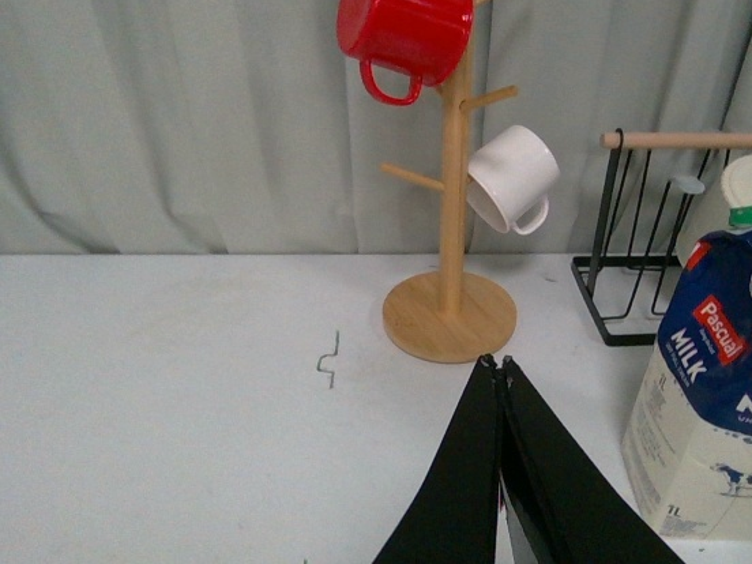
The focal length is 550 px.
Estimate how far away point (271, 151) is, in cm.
52.3
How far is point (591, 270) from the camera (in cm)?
53.4
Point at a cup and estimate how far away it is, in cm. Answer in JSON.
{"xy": [403, 19], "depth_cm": 33.9}
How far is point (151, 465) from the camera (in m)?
0.39
